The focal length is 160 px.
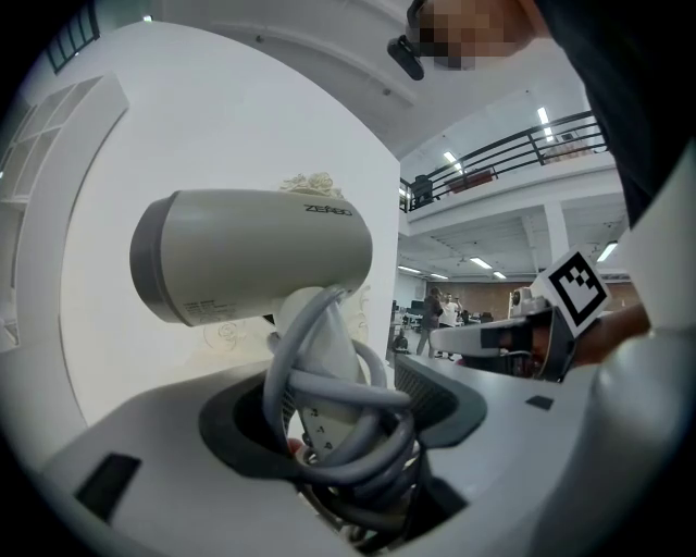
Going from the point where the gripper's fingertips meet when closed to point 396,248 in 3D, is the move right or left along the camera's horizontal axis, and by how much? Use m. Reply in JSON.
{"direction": "right", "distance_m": 0.276}

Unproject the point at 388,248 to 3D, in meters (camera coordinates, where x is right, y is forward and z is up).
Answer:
(0.227, 0.859, 0.152)

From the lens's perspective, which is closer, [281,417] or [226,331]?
[281,417]

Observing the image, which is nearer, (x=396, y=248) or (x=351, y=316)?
(x=351, y=316)

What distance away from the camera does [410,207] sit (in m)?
3.225

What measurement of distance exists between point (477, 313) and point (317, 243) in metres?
7.097

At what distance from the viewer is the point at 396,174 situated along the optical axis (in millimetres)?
944

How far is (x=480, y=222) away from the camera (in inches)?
79.92

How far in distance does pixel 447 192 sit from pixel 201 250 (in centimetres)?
350.3

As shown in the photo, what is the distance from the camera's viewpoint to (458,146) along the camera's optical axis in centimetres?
336.2

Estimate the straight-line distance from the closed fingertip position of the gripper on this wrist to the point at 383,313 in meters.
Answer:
0.747

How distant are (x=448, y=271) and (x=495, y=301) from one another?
2092 mm

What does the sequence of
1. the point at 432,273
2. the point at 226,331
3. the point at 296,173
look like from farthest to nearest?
the point at 432,273, the point at 296,173, the point at 226,331

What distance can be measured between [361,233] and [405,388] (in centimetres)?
10.6

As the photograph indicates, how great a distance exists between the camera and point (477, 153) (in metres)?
2.004

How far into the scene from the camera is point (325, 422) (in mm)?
71

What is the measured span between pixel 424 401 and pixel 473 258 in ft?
14.806

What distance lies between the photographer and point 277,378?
6.9 cm

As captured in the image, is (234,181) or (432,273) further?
(432,273)

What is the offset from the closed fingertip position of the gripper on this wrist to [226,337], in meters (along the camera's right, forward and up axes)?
(-0.414, 0.354, -0.154)

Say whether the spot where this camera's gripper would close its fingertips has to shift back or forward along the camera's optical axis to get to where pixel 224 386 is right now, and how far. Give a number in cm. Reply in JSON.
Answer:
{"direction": "back", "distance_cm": 5.5}

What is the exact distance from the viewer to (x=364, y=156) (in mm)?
791

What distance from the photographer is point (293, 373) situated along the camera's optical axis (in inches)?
2.90

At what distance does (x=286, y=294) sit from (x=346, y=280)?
38mm

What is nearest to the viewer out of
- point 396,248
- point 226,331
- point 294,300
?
point 294,300

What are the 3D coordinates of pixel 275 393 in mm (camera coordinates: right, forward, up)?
(-36, 68, -59)

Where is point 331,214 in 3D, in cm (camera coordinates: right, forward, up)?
(-1.0, 9.9, 3.9)
